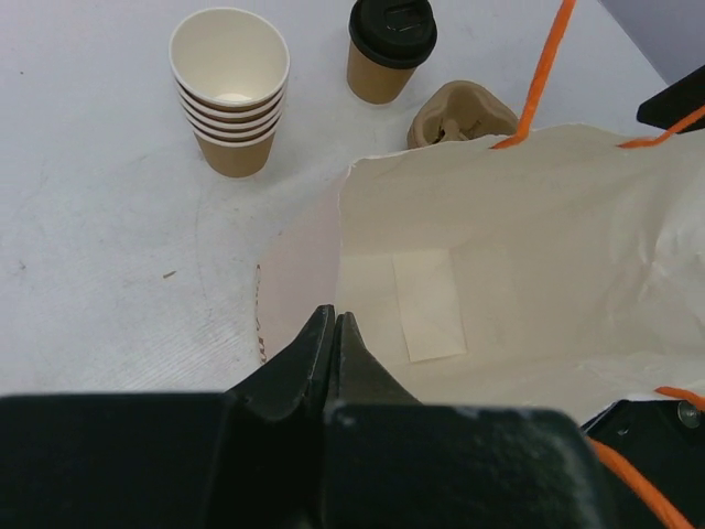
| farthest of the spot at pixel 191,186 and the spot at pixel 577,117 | the spot at pixel 577,117 |
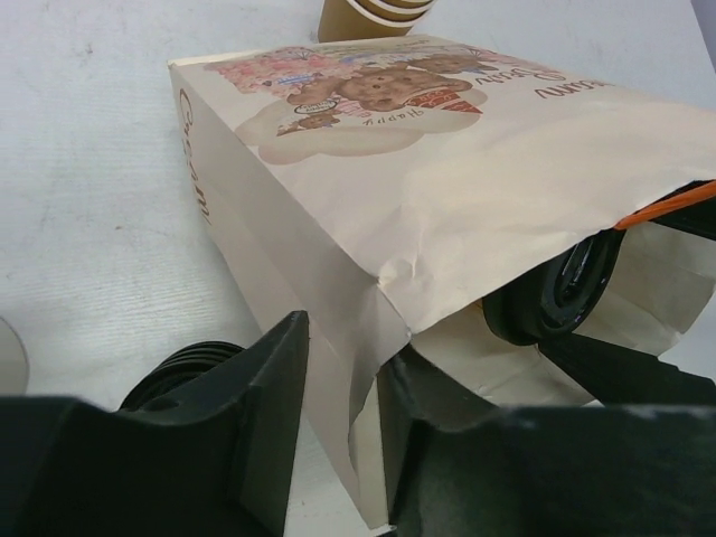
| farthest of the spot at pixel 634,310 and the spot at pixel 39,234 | the spot at pixel 39,234 |
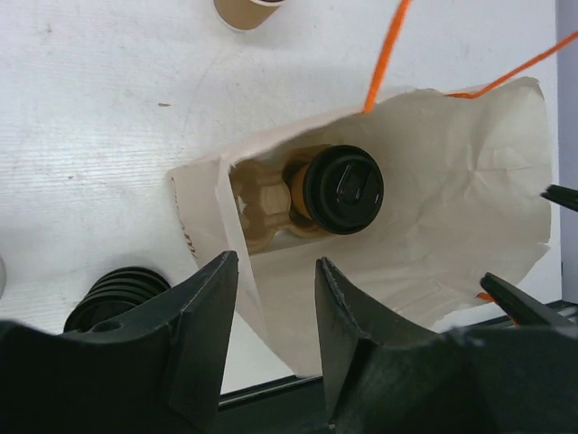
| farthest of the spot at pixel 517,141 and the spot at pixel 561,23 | the spot at pixel 561,23 |
